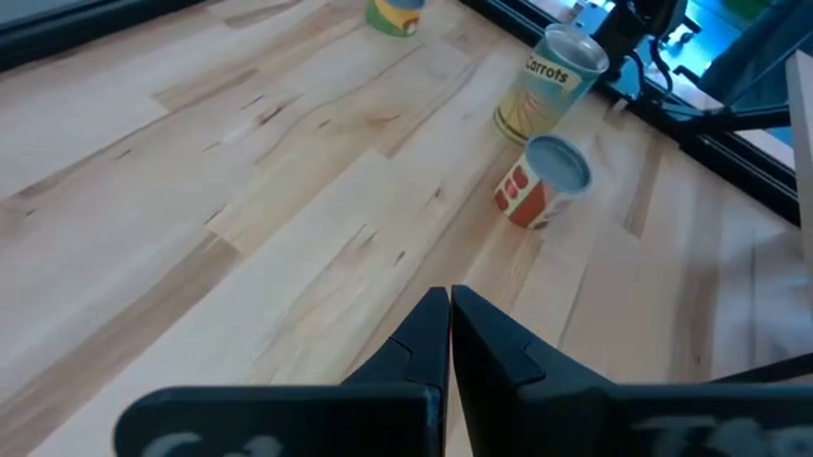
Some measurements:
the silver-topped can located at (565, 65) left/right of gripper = right
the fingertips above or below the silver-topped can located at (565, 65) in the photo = below
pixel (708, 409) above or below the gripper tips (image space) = below
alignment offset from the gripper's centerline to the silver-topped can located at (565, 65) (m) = right 0.126, up 0.071
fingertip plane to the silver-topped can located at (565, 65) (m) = 0.294
